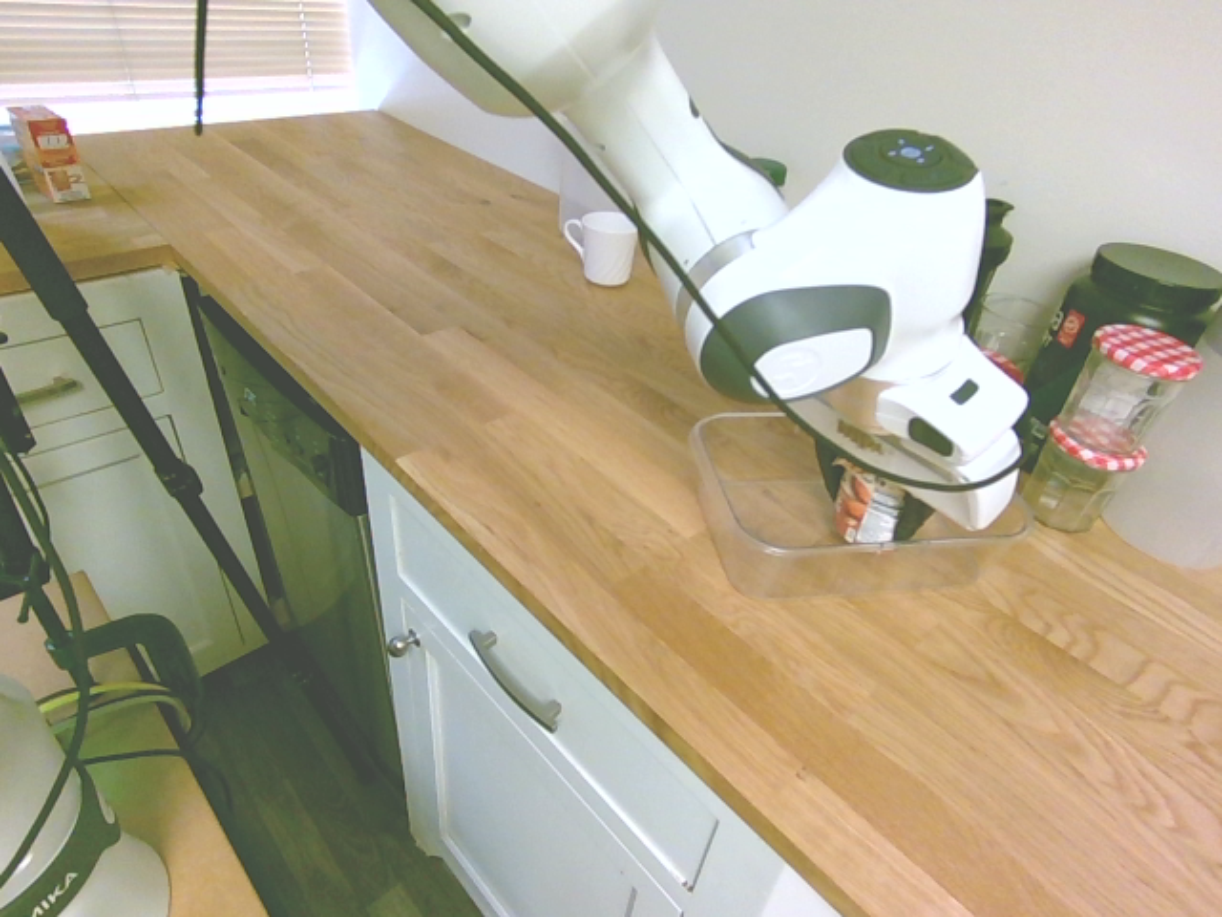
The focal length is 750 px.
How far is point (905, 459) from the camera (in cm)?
53.1
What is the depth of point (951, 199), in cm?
37.6
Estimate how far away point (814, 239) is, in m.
0.392
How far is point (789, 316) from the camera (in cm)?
39.1
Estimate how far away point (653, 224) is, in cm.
47.4
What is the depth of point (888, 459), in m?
0.547
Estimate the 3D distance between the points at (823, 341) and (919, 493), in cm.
20.1
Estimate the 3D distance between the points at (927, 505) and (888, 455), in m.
0.051
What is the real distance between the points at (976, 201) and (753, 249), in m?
0.114
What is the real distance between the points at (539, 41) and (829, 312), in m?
0.203
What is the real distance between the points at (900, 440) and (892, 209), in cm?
19.7
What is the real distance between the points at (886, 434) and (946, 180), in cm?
20.7
